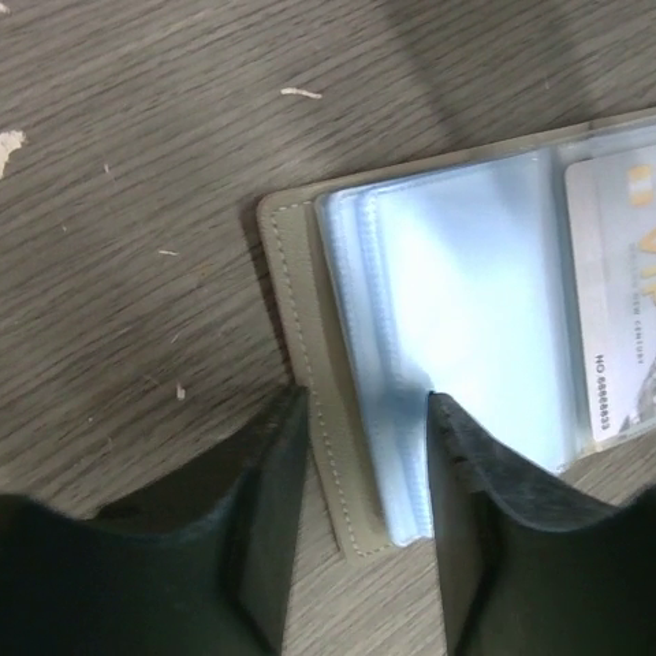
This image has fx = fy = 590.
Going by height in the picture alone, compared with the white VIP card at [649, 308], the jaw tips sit lower.
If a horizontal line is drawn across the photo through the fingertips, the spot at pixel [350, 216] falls above it.
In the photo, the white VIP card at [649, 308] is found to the right of the gripper.
